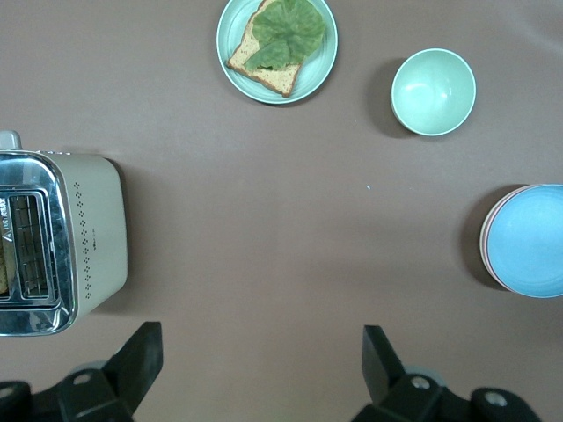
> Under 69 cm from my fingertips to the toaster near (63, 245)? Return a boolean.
true
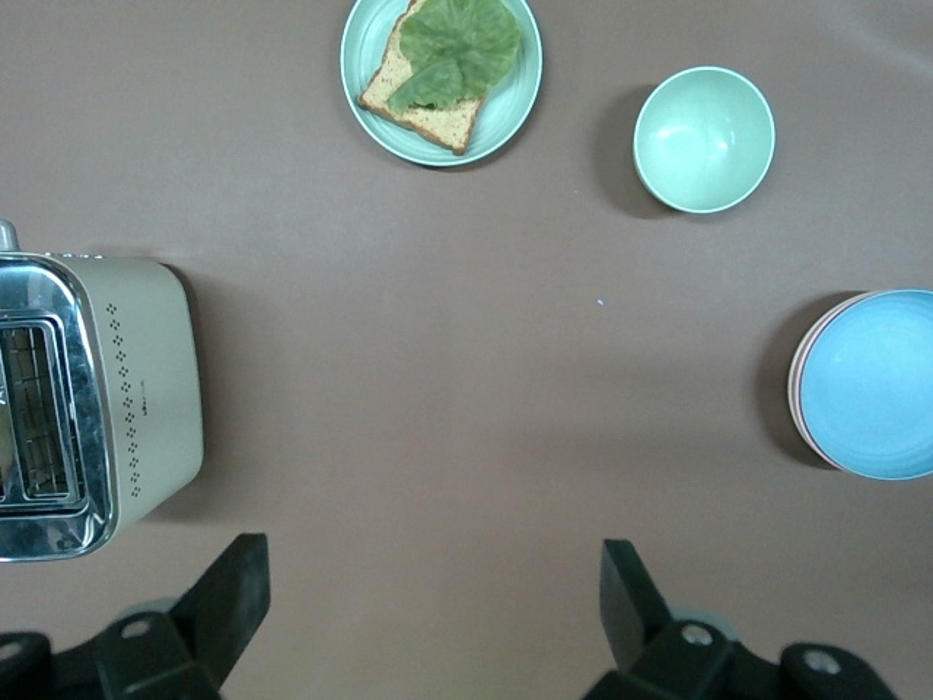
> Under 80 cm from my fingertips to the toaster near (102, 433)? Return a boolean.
true
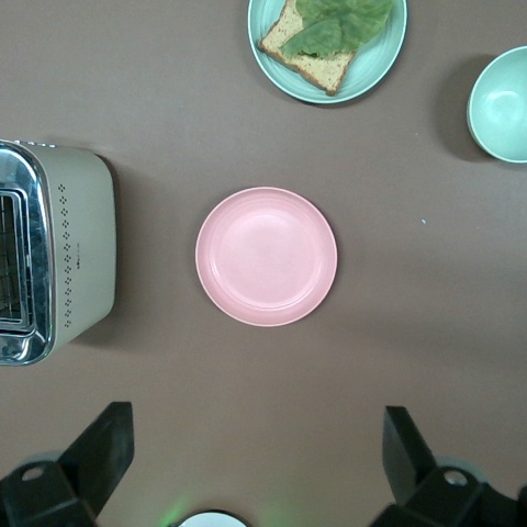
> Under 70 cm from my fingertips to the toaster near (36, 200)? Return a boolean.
true
